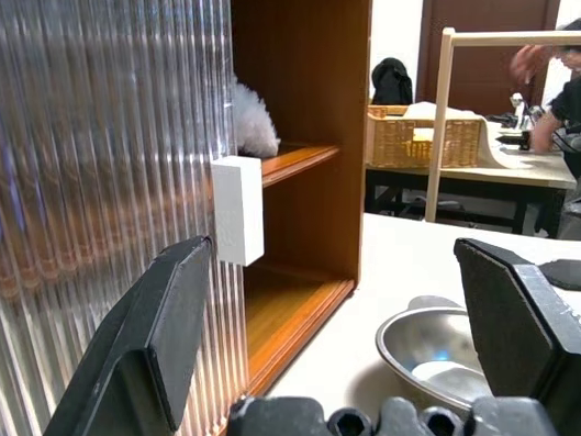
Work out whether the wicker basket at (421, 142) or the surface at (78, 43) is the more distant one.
the wicker basket at (421, 142)
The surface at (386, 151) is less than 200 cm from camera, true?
yes
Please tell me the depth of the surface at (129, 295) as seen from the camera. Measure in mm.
81 mm
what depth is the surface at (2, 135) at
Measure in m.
0.130 m
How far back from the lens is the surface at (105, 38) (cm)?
16.1 cm
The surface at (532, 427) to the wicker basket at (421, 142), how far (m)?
1.108 m
